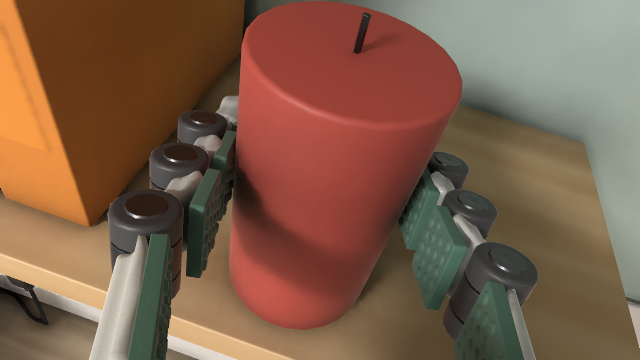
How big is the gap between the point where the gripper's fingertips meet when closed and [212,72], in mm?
124

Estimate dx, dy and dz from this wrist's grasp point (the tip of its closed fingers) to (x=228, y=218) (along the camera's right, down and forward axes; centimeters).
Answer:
(-4.1, 2.4, 3.8)

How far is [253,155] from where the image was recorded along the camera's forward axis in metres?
0.109

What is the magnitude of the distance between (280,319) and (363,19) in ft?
0.347

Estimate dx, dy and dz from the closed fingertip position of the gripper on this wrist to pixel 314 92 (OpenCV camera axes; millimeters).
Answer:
(-2, -12, -58)

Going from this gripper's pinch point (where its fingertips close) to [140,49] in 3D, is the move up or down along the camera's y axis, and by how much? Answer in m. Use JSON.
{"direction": "up", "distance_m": 0.043}

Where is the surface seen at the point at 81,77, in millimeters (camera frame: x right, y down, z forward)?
(-76, -33, 137)

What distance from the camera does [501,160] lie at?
0.828ft

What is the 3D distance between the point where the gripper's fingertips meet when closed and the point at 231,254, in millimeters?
49

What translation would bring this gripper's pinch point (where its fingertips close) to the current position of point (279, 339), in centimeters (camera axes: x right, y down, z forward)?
(-1.5, 6.5, 0.6)

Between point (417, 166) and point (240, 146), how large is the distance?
47 mm

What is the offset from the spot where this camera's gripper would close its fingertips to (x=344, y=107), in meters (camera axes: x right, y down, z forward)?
(0.004, -0.008, -0.060)

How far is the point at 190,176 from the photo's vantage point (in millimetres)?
105

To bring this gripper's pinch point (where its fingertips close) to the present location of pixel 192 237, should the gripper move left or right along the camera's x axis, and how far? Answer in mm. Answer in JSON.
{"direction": "left", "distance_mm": 30}

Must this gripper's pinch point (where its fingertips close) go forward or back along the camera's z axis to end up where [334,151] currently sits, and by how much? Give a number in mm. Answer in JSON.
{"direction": "back", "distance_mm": 56}

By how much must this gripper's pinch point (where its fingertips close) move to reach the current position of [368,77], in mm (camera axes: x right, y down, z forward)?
(11, -17, -50)

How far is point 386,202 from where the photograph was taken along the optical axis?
11.1cm

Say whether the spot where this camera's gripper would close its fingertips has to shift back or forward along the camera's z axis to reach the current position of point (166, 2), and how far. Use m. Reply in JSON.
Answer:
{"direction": "forward", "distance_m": 0.022}

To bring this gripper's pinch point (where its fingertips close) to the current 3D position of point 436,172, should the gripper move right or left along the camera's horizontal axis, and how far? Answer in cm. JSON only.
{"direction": "right", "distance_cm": 3.5}

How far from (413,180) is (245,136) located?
4.5 centimetres
